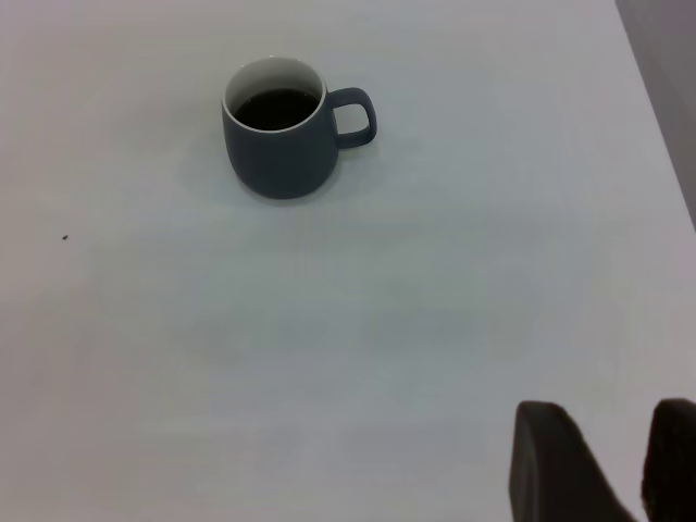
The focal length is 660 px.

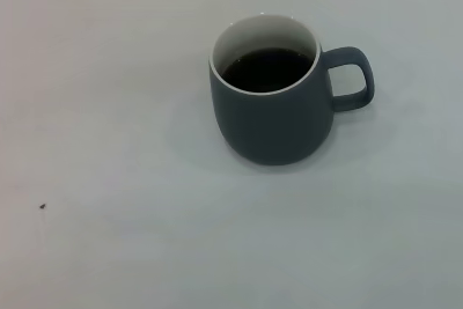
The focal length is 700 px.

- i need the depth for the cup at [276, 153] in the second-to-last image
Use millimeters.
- Depth: 522mm.
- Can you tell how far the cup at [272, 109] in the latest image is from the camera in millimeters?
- Roughly 515mm.
